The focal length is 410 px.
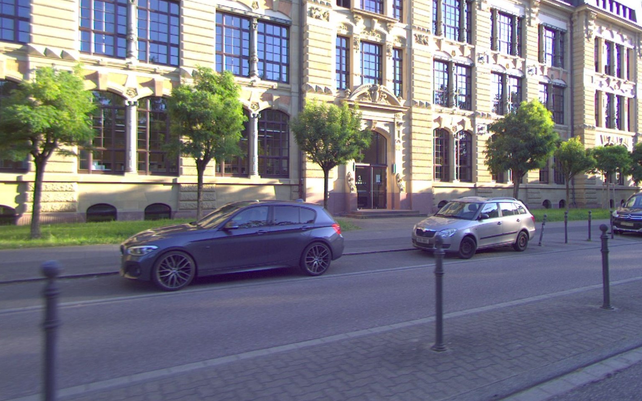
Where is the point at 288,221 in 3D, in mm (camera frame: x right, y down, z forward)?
(-619, 387, 8118)

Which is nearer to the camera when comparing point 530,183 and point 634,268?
point 634,268

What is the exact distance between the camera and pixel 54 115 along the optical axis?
1242 cm

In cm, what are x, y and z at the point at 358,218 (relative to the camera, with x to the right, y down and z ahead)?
(179, 81, 1941)

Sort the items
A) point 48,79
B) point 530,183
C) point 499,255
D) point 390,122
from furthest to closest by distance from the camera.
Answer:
1. point 530,183
2. point 390,122
3. point 48,79
4. point 499,255

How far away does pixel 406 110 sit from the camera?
25356mm

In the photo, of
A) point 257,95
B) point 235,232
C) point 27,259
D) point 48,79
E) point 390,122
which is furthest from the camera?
point 390,122

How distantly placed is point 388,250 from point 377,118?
14802mm

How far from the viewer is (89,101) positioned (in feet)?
42.5

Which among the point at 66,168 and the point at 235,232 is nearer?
the point at 235,232

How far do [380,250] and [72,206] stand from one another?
13.4 m

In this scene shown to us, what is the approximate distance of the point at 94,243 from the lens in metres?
11.6

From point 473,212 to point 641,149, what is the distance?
27.5 meters

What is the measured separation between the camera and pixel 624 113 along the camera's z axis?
122ft

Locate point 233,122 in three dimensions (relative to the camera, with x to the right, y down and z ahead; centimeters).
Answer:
(-309, -265, 1476)

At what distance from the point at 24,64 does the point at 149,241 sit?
14.5 metres

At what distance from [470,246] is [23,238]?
1199cm

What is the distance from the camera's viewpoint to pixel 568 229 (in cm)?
1595

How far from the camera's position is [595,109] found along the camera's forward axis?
115 feet

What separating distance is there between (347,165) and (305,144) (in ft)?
22.3

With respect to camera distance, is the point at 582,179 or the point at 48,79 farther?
the point at 582,179

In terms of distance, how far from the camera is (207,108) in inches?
520

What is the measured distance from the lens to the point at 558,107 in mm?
33952
